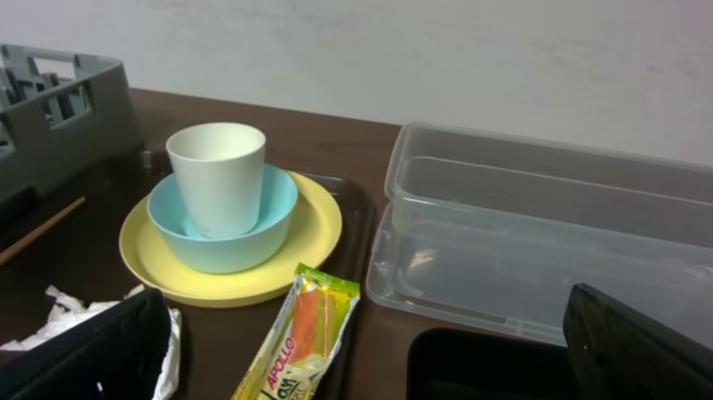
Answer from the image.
> For the slowest grab of the light blue dish @ (x=233, y=255), should the gripper parked at the right or left edge of the picture be used?
Right.
> If a marble started at the light blue dish @ (x=233, y=255) and rolled straight toward the left edge of the photo, would it cross the photo's centre line?
No.
> Tapping the black tray @ (x=71, y=259) on its left edge sends it which way, toward the centre or away from the centre of the image?
Toward the centre.
> If y counts upward from the bottom of the image, does min(y of the small white cup @ (x=231, y=195), y of the snack wrapper @ (x=300, y=348)) equal the y of the small white cup @ (x=231, y=195)?
No.
